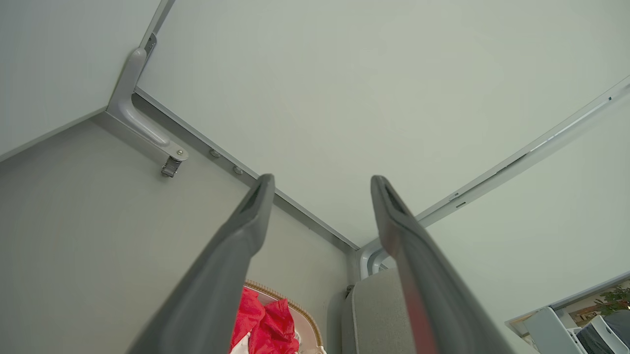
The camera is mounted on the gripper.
Q1. is the spot at pixel 548,49 nearer to camera compared to the clothing at 263,324
A1. Nope.

Q2. the depth at the spot at pixel 564,134?
A2. 0.663 metres.

Q3. Estimate depth: the spot at pixel 578,229.
A3. 0.863 metres.

Q4. Is the spot at pixel 544,31 nearer than 1.2 metres to the camera or not?
A4. Yep.

